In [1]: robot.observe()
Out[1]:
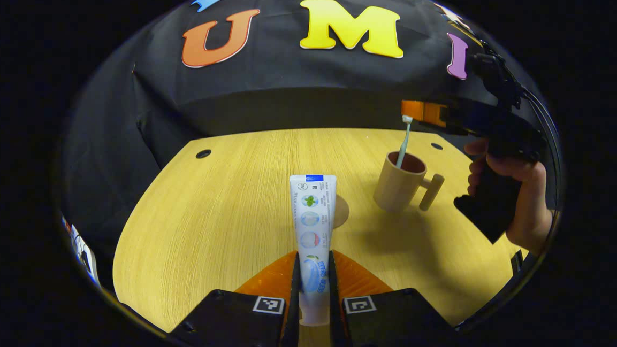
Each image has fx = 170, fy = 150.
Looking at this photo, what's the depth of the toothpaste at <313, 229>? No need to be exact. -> 5 inches.
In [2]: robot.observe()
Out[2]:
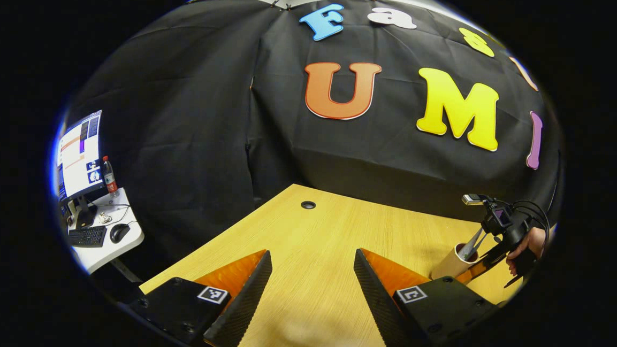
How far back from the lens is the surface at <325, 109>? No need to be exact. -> 24 inches.
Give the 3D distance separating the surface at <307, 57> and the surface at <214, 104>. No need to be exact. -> 17 inches.
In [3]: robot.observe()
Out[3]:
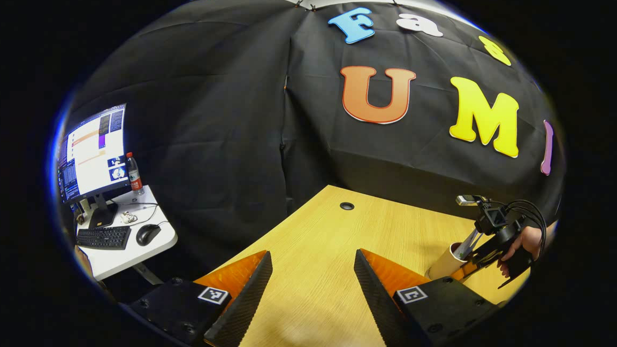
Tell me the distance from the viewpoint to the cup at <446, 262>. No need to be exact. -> 9 inches.
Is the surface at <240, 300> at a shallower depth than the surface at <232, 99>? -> Yep.
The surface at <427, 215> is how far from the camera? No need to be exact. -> 20 inches.
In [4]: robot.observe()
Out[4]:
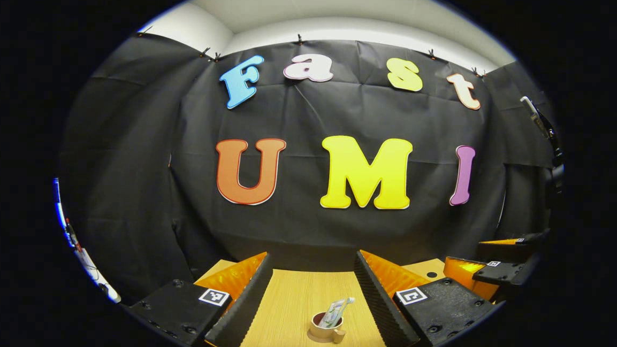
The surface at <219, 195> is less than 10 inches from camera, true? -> Nope.
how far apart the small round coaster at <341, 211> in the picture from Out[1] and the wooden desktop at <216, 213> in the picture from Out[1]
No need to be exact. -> 9 inches.
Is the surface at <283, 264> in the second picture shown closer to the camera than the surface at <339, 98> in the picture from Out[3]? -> Yep.
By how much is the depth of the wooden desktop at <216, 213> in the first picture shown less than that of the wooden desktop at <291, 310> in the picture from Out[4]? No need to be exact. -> 4 inches.
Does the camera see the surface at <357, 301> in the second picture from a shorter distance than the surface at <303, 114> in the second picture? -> Yep.
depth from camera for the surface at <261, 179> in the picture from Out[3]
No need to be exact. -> 30 inches.
